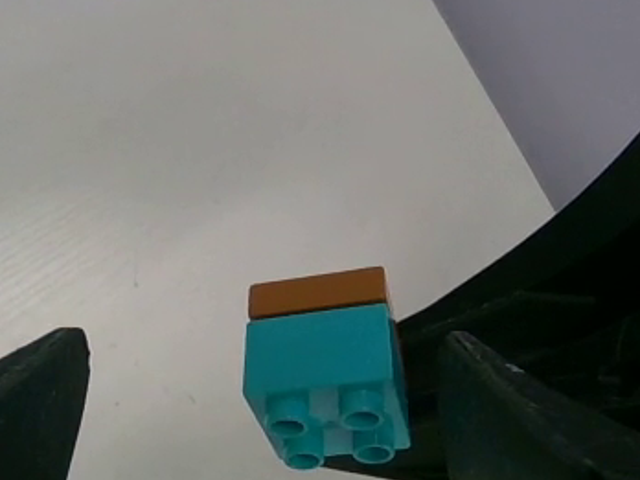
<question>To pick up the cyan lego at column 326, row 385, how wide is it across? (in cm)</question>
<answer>3.2 cm</answer>
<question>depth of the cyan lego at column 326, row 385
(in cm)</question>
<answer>14.5 cm</answer>
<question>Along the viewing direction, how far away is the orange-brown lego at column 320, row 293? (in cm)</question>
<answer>16.1 cm</answer>
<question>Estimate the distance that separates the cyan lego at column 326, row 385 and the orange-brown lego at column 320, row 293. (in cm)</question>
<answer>2.4 cm</answer>
